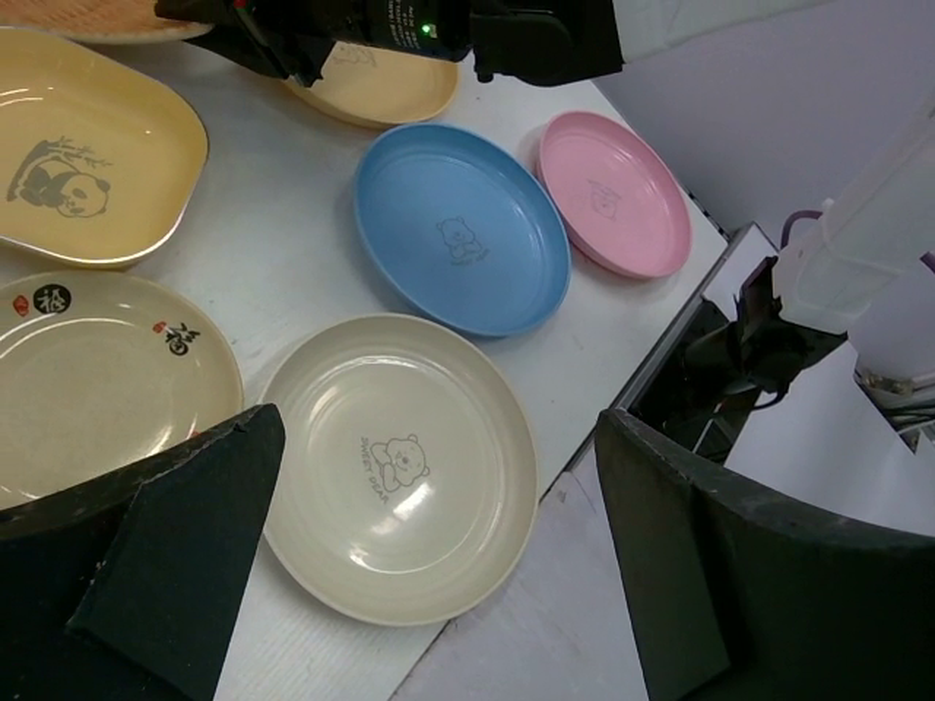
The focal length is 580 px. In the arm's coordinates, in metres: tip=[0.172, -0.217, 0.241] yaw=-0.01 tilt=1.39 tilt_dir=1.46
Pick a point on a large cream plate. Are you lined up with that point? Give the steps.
Large cream plate: at (403, 510)
Where the gripper would land if it went straight down: (257, 545)
Offset right in the image ≈ 0.088 m
Offset up in the image ≈ 0.029 m
Image right, in the arm's axes = (cos(yaw), sin(yaw)) = (cos(-0.01), sin(-0.01)) = (1.000, -0.010)
Image up, in the arm's axes = (-sin(yaw), cos(yaw)) = (0.010, 1.000)
Move = offset right · image right + offset up · image up = 0.088 · (1.000, -0.010) + 0.029 · (0.010, 1.000) = (0.088, 0.028) m
New position = tip + move = (0.172, -0.217) + (0.088, 0.028) = (0.260, -0.189) m
Distance to move = √(0.088² + 0.028²) = 0.092 m
Lined up (within 0.02 m)? 0.092 ≥ 0.02, so no
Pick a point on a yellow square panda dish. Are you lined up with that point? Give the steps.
Yellow square panda dish: at (102, 146)
Where the gripper would land if it went straight down: (257, 545)
Offset right in the image ≈ -0.138 m
Offset up in the image ≈ 0.236 m
Image right, in the arm's axes = (cos(yaw), sin(yaw)) = (cos(-0.01), sin(-0.01)) = (1.000, -0.010)
Image up, in the arm's axes = (-sin(yaw), cos(yaw)) = (0.010, 1.000)
Move = offset right · image right + offset up · image up = -0.138 · (1.000, -0.010) + 0.236 · (0.010, 1.000) = (-0.136, 0.237) m
New position = tip + move = (0.172, -0.217) + (-0.136, 0.237) = (0.036, 0.020) m
Distance to move = √((-0.136)² + 0.237²) = 0.273 m
Lined up (within 0.02 m)? 0.273 ≥ 0.02, so no
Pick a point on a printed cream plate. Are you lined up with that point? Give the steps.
Printed cream plate: at (374, 88)
Where the gripper would land if it went straight down: (257, 545)
Offset right in the image ≈ 0.035 m
Offset up in the image ≈ 0.388 m
Image right, in the arm's axes = (cos(yaw), sin(yaw)) = (cos(-0.01), sin(-0.01)) = (1.000, -0.010)
Image up, in the arm's axes = (-sin(yaw), cos(yaw)) = (0.010, 1.000)
Move = offset right · image right + offset up · image up = 0.035 · (1.000, -0.010) + 0.388 · (0.010, 1.000) = (0.039, 0.388) m
New position = tip + move = (0.172, -0.217) + (0.039, 0.388) = (0.211, 0.171) m
Distance to move = √(0.039² + 0.388²) = 0.390 m
Lined up (within 0.02 m)? 0.390 ≥ 0.02, so no
